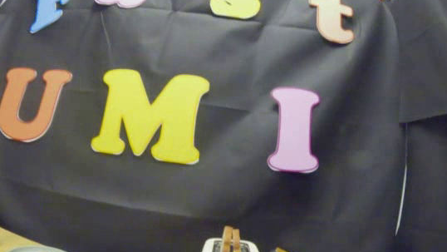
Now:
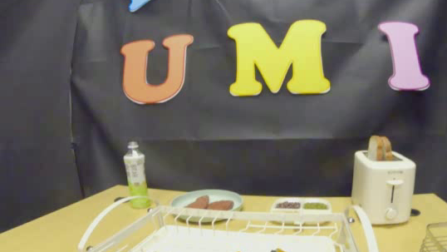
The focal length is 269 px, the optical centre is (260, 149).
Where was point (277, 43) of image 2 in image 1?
[151, 99]
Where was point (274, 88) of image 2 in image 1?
[137, 150]
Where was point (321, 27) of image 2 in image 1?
[204, 86]
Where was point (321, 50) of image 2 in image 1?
[197, 114]
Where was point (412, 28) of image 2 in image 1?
[312, 98]
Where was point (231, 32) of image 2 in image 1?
[107, 76]
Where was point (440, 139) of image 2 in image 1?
[324, 225]
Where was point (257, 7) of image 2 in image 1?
[144, 51]
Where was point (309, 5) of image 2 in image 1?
[201, 57]
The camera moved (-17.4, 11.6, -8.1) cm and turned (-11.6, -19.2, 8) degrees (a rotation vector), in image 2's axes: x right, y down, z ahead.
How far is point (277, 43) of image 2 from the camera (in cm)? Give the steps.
Same point in image 1: (151, 99)
Lens distortion: too large to triangulate
Depth ~ 89.1 cm
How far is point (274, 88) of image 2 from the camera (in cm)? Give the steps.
Same point in image 1: (137, 150)
Lens distortion: too large to triangulate
Depth ~ 90.4 cm
